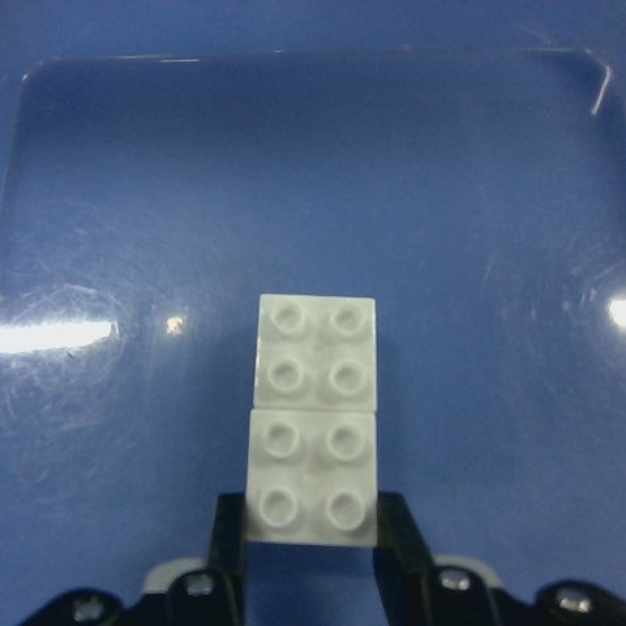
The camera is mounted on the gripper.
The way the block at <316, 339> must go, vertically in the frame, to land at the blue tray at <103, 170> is up.
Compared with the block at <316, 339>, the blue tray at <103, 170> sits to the left in the photo.
